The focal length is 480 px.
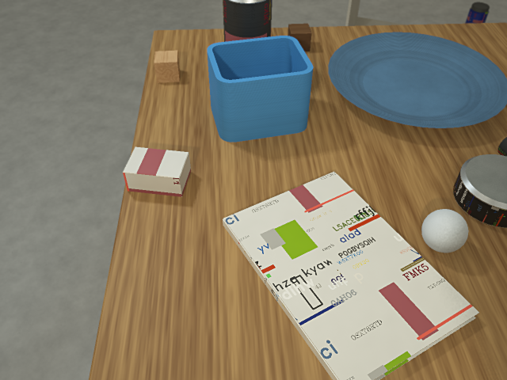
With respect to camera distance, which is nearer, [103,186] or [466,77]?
[466,77]

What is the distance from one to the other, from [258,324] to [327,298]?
66mm

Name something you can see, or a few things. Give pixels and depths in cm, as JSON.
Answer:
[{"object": "box", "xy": [158, 172], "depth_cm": 52.0}]

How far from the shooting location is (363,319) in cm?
41.8

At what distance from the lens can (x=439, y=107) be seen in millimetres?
651

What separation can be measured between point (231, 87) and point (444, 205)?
27.0cm

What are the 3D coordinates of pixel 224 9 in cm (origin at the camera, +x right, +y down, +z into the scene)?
(-3.8, -24.0, 64.0)

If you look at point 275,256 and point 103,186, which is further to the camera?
point 103,186

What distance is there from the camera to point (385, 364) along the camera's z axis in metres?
0.39

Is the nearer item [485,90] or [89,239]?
[485,90]

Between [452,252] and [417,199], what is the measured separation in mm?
76

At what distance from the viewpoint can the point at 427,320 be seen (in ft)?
1.37

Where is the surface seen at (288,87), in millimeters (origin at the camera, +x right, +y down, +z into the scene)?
(41, -120, 564)

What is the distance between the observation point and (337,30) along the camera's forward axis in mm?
813

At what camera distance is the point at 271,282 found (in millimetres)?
445

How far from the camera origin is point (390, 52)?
0.74 metres

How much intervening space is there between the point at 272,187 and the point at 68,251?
0.89 m

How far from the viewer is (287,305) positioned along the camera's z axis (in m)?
0.43
